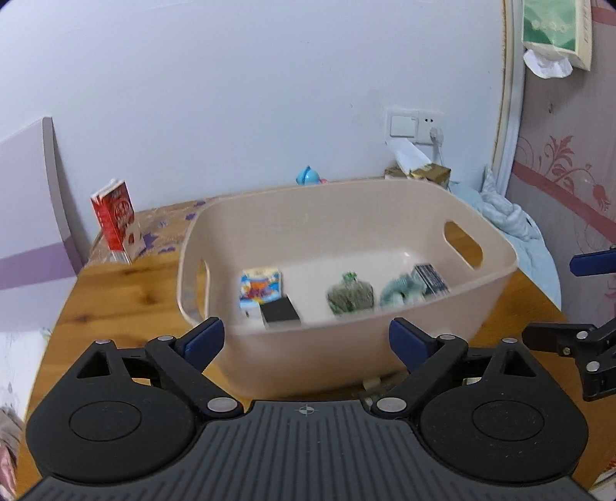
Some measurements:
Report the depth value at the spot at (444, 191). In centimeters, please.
~33 cm

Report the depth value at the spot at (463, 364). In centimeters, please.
~8 cm

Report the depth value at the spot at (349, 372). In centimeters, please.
~22 cm

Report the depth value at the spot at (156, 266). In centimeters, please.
~41 cm

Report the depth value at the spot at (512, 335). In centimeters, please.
~28 cm

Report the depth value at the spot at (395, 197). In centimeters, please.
~37 cm

